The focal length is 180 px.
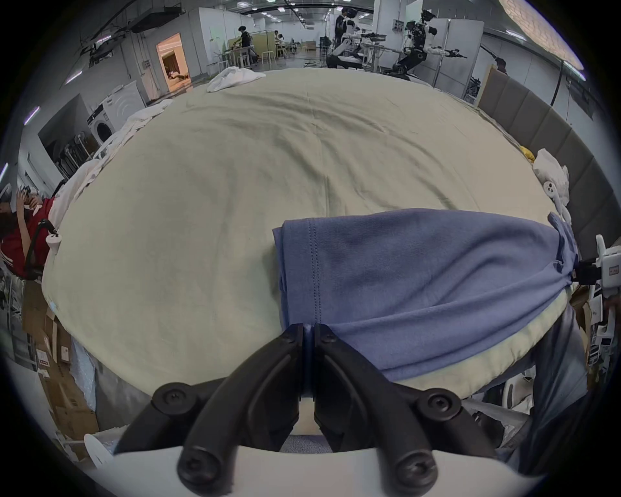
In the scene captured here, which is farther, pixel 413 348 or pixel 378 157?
pixel 378 157

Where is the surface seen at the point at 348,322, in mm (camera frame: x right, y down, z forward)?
(24, 47, 110)

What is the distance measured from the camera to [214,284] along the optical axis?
0.127m

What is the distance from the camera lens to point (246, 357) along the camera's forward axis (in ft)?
0.343

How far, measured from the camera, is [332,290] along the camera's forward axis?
0.115m

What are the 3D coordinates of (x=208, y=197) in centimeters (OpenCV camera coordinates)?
(-10.8, -5.5, 16.9)

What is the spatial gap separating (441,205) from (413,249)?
0.098 m

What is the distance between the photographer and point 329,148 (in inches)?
8.07

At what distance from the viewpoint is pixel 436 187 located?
17.9 cm

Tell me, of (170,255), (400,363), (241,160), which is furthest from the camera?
(241,160)

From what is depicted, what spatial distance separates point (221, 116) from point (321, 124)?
22.3 centimetres

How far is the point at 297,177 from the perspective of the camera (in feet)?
0.586

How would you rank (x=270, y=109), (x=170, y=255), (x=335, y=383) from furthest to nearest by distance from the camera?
(x=270, y=109), (x=170, y=255), (x=335, y=383)

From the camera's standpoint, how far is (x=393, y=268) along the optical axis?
0.387 ft

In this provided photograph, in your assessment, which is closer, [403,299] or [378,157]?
[403,299]

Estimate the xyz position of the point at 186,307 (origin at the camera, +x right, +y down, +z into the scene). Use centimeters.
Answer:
(-9.7, 4.6, 11.8)

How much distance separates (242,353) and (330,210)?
13.3 centimetres

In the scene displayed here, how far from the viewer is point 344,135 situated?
0.732 ft

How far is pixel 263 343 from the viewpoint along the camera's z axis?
0.110m

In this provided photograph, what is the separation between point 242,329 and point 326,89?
0.532 metres

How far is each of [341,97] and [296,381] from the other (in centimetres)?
48.1

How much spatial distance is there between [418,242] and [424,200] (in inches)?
3.18
